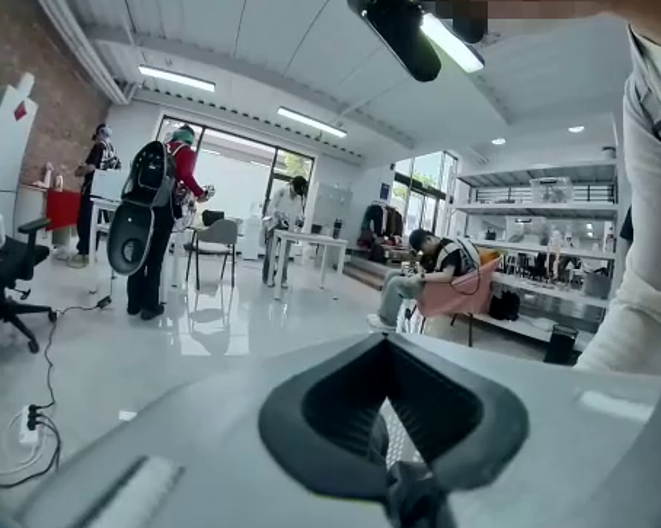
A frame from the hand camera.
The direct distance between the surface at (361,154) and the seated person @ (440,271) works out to 4.46 meters.
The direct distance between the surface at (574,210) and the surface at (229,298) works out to 3.62 meters.
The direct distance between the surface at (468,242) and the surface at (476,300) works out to 0.57 meters.
